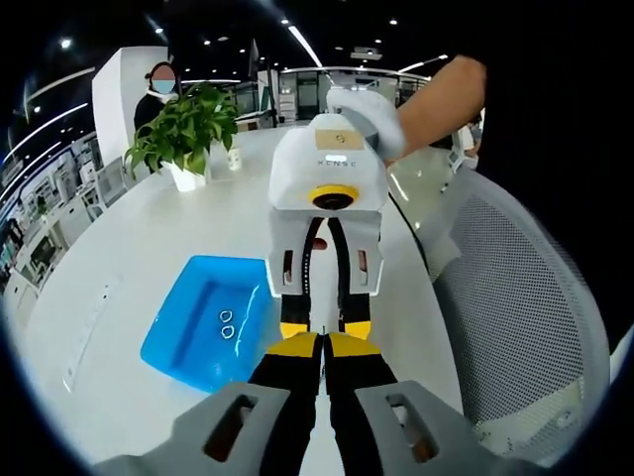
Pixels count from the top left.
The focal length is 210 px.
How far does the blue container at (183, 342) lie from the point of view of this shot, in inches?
Roughly 7.9 in.
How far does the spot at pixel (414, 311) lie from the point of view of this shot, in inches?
Roughly 9.5 in.
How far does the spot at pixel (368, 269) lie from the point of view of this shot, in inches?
Roughly 6.2 in.
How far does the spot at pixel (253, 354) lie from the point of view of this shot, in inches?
Roughly 7.8 in.
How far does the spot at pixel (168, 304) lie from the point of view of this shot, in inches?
Roughly 7.8 in.
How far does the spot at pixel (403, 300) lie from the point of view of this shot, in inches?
Roughly 10.1 in.
